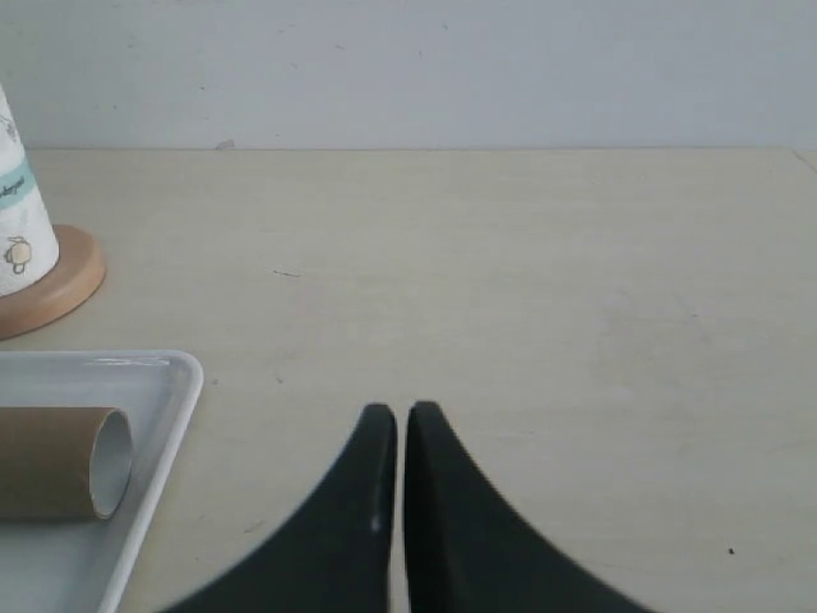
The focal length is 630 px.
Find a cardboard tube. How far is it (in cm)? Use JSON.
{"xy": [67, 456], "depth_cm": 28.6}
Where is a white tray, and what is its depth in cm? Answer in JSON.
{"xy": [64, 567], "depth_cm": 29.0}
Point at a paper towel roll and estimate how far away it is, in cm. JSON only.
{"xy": [29, 249], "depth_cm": 43.5}
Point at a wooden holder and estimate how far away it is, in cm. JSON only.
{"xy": [72, 281], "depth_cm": 45.3}
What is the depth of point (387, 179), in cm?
62.1
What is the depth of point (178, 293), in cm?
46.8
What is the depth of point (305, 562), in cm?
6.7
